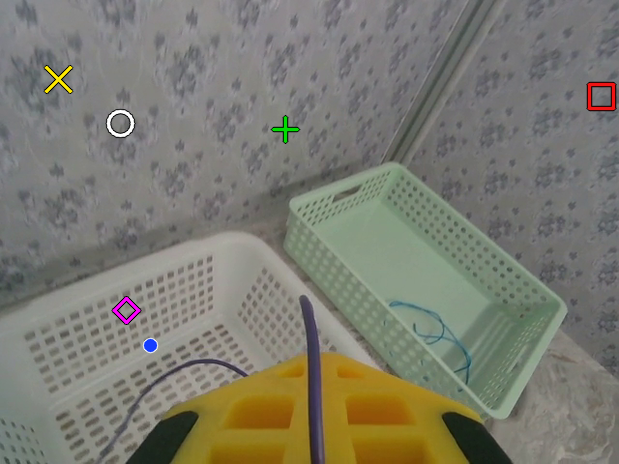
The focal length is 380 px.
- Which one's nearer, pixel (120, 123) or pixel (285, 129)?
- Looks like pixel (120, 123).
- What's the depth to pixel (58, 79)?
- Roughly 277 mm from the viewpoint.
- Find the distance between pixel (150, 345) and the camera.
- It's roughly 378 mm from the lens.
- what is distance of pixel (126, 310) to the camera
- I'd say 338 mm.
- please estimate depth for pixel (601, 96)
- Close to 539 mm.
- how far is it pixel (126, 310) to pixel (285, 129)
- Straight line: 294 mm.
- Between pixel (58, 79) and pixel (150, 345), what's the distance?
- I get 249 mm.
